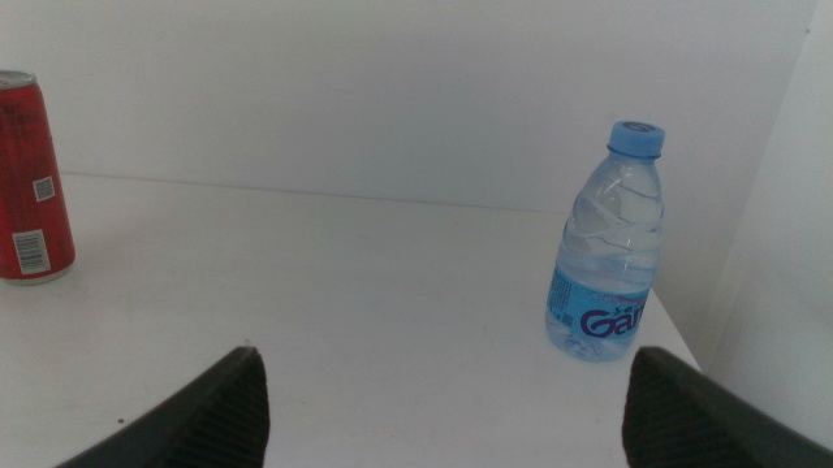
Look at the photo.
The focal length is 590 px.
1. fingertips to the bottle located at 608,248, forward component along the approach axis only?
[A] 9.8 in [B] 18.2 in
A
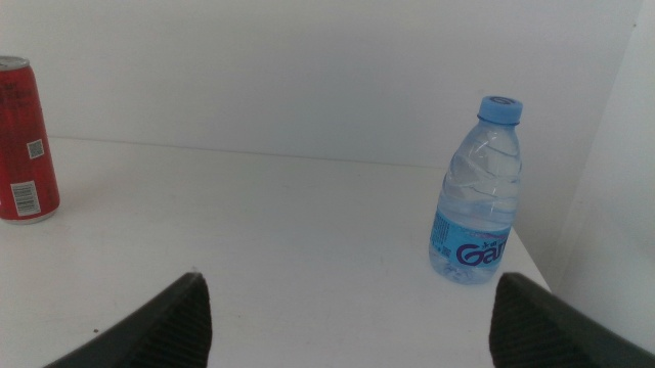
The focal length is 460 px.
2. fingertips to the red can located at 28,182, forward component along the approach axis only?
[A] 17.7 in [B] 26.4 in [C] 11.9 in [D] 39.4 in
C
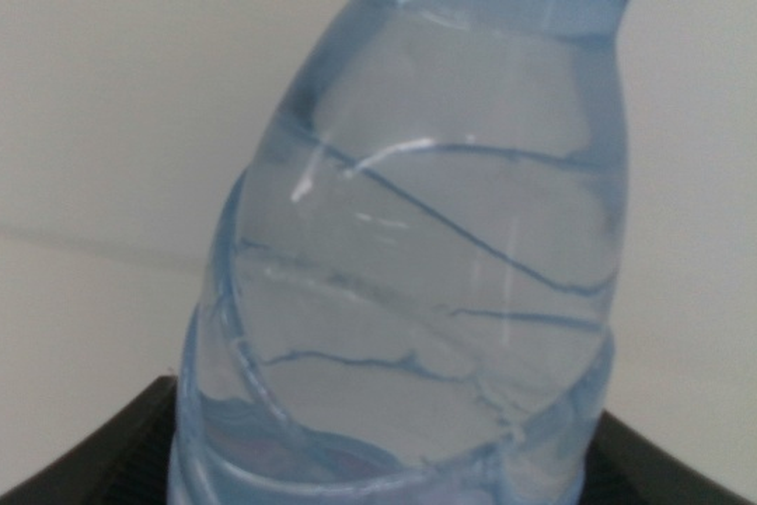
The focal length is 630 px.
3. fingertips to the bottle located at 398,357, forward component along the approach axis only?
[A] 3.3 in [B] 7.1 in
B
